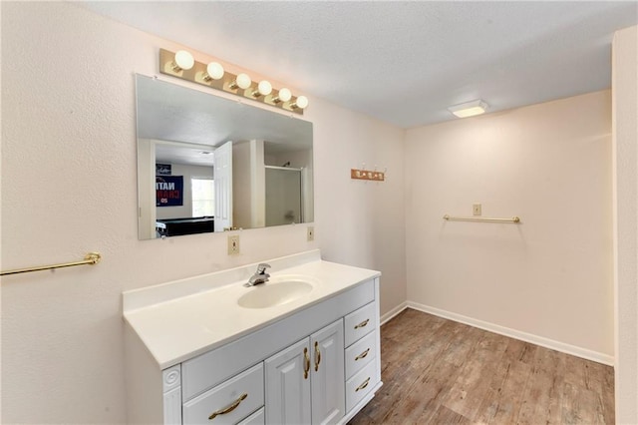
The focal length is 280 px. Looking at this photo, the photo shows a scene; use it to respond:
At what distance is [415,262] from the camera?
3137mm

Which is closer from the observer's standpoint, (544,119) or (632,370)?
(632,370)

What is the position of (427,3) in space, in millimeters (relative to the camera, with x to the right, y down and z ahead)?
(437, -844, 1119)

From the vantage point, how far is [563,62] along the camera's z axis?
5.33 ft

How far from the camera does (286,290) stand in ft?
5.55

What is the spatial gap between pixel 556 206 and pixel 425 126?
1.39 metres

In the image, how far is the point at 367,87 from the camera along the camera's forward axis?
6.39 feet

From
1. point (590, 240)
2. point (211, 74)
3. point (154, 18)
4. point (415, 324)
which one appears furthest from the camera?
point (415, 324)

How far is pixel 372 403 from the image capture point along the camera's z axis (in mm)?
1772

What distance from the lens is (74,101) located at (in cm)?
112

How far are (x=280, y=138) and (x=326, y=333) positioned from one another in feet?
4.06

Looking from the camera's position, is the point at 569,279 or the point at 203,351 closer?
the point at 203,351

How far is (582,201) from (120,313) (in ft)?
10.3

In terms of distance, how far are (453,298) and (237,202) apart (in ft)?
8.03

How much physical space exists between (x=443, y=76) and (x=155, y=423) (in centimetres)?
227

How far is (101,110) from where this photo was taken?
1.18 metres

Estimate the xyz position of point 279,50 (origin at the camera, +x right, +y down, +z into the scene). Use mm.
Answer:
(-207, -853, 1457)

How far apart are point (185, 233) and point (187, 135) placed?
52cm

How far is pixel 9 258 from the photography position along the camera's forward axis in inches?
39.6

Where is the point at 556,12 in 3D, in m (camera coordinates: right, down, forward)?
(1.02, -0.86, 1.19)

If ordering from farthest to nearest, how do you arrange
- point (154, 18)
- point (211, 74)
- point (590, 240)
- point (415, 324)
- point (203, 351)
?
point (415, 324), point (590, 240), point (211, 74), point (154, 18), point (203, 351)

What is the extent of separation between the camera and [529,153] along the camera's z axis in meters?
2.38

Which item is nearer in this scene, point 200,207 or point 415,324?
point 200,207
